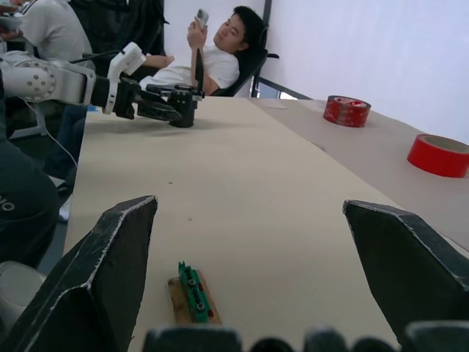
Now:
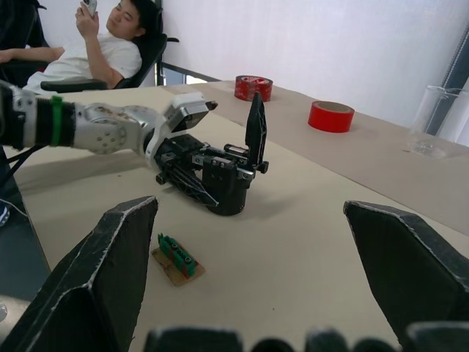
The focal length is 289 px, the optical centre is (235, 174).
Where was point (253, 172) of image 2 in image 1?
moved
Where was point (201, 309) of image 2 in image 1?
out of view
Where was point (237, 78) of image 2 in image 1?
[330, 97]
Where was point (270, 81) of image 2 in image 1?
[368, 105]
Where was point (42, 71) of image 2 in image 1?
[152, 76]
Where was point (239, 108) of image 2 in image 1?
[326, 131]
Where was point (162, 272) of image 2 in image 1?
[171, 310]
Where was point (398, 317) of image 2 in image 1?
on the gripper
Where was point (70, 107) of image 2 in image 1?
moved
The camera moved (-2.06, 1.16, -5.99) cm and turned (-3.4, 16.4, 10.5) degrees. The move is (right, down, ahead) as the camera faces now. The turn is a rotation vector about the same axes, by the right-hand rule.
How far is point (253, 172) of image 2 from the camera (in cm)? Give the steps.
In image 1: it moved, so can't triangulate
Estimated depth: about 30.0 cm
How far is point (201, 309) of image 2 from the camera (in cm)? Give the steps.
In image 1: out of view, so can't triangulate
Estimated depth: about 21.6 cm
